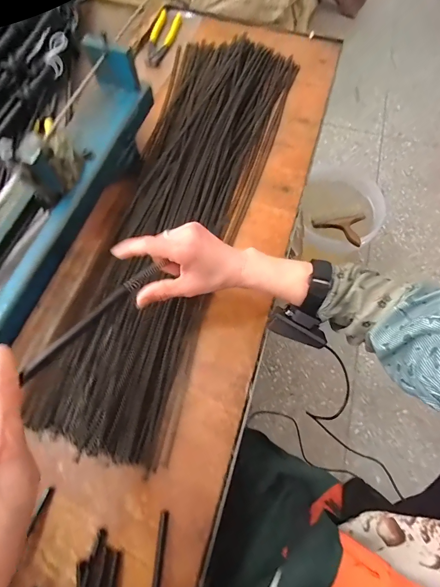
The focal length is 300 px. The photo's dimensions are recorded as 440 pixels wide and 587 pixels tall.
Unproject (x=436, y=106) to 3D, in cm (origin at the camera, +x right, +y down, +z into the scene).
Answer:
(110.6, -95.5, 151.2)

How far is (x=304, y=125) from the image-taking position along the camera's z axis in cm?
55.4

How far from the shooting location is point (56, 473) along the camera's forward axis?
0.35 meters

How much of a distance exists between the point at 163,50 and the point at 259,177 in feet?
1.23

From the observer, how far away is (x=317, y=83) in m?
0.59

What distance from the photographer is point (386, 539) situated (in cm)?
23.3

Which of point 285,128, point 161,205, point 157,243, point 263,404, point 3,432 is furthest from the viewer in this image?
point 263,404

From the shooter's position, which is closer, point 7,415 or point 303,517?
point 7,415

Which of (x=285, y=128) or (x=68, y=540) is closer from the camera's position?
(x=68, y=540)

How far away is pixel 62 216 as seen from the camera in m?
0.40

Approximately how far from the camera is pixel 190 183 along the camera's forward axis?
0.49 meters

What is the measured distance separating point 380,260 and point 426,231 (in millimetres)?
253

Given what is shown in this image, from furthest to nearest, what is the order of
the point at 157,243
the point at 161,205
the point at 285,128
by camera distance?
the point at 285,128 → the point at 161,205 → the point at 157,243

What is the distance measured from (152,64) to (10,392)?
67.5cm

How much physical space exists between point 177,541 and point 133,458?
99 mm

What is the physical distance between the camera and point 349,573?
0.678ft

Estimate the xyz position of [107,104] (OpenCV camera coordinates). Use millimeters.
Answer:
(-171, -288, 456)

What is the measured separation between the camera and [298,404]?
1015 mm

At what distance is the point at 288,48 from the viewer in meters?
0.60

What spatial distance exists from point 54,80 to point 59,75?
1.4 cm

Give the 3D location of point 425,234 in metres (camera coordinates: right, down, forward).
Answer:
(0.865, -0.249, 1.249)

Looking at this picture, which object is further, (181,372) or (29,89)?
(29,89)

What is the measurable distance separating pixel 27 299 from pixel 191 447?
27.1 cm
